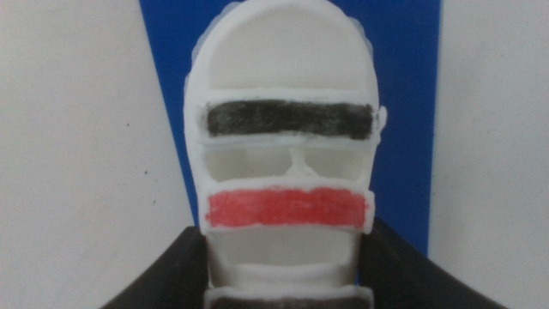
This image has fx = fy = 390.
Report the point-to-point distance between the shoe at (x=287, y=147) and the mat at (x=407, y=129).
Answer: 7.9 centimetres.
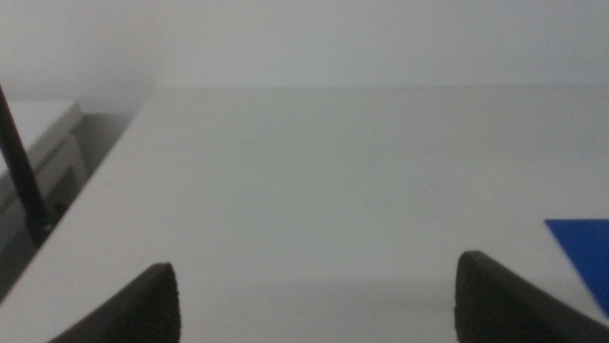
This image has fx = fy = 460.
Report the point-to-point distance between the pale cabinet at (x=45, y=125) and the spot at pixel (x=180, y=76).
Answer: 17.9 centimetres.
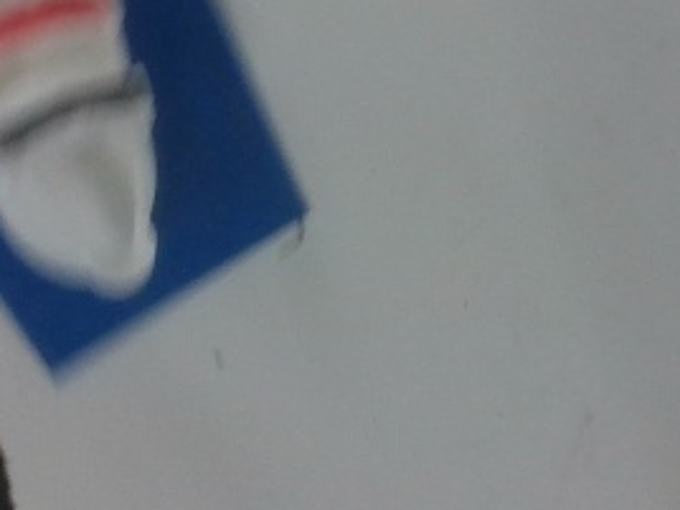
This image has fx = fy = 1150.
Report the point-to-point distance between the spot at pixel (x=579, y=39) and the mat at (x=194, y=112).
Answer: 15.9 centimetres.
